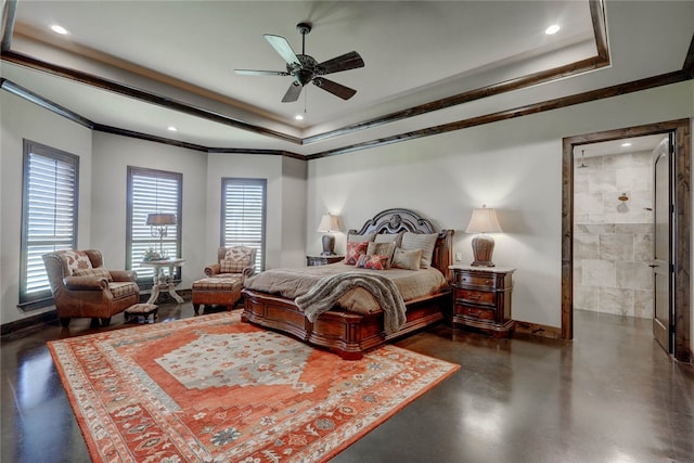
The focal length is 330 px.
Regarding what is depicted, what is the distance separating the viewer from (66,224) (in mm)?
4848

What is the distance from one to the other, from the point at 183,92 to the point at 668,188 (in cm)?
590

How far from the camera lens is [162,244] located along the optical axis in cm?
599

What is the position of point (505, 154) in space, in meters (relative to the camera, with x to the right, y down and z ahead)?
(2.16, -1.05, 4.54)

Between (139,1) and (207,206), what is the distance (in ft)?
14.0

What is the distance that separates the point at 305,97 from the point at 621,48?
3500 mm

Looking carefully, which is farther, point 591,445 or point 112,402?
point 112,402

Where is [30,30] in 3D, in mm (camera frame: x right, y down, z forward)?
(-3105, -1971, 3283)

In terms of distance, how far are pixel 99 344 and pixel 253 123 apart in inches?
144

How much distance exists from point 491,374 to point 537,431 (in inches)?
34.2

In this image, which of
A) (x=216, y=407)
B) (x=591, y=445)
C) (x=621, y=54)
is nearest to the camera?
(x=591, y=445)

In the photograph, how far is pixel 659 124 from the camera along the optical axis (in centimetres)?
348

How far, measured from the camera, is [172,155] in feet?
20.4

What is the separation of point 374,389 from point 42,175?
5001mm

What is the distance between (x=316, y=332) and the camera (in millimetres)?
3598

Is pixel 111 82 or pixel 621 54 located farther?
pixel 111 82

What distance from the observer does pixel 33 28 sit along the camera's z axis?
10.7 feet

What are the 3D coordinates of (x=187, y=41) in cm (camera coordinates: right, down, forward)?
(-162, -192, 339)

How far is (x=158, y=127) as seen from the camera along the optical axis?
17.6ft

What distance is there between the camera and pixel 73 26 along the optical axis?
3191 millimetres

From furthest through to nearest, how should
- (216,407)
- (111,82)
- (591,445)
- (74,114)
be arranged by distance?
(74,114), (111,82), (216,407), (591,445)

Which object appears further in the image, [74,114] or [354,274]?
[74,114]

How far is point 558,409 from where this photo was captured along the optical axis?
7.84 ft
